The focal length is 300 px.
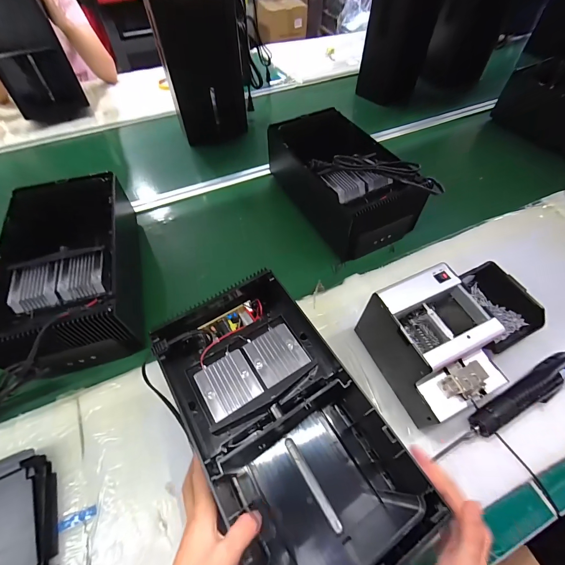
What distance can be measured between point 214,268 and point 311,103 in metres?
0.871

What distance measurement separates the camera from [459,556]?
0.278 m

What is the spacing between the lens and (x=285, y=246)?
0.687 m

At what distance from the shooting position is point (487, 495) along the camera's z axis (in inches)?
15.96

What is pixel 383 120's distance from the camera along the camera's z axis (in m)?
1.133

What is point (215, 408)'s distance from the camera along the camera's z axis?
38.1 cm

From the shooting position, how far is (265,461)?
0.422 meters

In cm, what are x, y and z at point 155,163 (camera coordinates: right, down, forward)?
(-39.9, -37.6, 93.6)

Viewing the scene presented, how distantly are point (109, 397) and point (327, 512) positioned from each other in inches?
14.50

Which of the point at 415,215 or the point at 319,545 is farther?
the point at 415,215

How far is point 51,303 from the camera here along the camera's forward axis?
47.1 cm

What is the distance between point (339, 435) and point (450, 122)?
161.5cm

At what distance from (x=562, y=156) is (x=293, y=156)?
77.5cm

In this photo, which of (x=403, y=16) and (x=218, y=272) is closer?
(x=218, y=272)

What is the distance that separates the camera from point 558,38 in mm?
1185

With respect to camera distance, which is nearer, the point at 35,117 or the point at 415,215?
the point at 415,215

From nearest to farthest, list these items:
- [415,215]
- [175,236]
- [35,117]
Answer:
[415,215], [175,236], [35,117]

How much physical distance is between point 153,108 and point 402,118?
35.52 inches

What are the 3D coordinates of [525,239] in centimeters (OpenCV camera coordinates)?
(55.1, -9.7, 67.3)

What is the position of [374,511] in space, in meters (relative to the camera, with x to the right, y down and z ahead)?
(0.121, 0.300, 0.390)

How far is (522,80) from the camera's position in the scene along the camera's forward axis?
2.814 ft

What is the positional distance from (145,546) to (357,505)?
0.915 feet

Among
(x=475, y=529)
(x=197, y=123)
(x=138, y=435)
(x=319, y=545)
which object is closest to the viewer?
(x=475, y=529)
